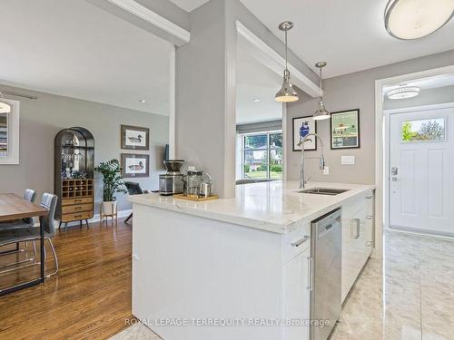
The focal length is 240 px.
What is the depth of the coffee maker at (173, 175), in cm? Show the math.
Endpoints: (171, 159), (171, 195)
Real size ≈ 26.1 cm
Size in pixels = 195 - 159 = 36 px
Distance = focal length × real size / size in pixels = 240 × 26.1 / 36 = 174.0 cm
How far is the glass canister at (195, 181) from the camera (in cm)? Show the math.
Endpoints: (195, 170), (193, 195)
Real size ≈ 18.0 cm
Size in pixels = √((195 - 193)² + (195 - 170)²) = 25 px
Distance = focal length × real size / size in pixels = 240 × 18.0 / 25 = 172.8 cm
